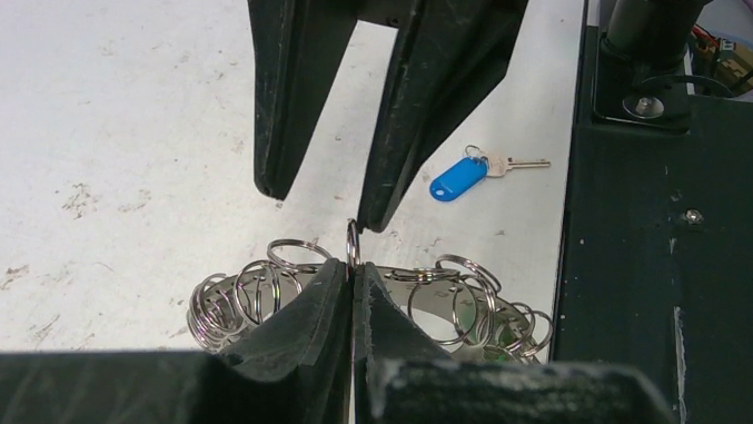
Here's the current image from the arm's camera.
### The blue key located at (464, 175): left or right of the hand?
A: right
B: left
A

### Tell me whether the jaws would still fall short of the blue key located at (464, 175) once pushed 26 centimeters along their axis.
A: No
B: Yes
A

